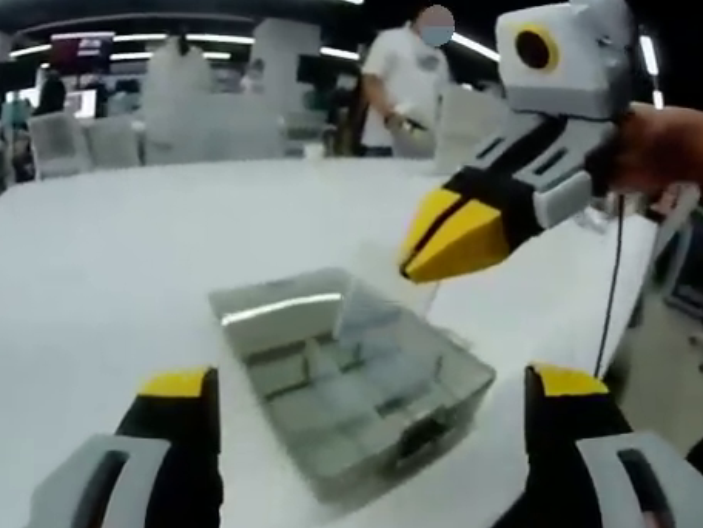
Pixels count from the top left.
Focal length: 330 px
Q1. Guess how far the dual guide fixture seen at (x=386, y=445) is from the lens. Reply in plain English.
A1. Estimated at 6.8in.

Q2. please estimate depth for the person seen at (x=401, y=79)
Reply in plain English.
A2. Its depth is about 58.0in.

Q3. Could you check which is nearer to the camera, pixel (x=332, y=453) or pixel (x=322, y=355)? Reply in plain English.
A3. Pixel (x=332, y=453) is the nearer one.

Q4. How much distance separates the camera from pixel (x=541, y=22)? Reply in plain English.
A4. About 4.3in from the camera.

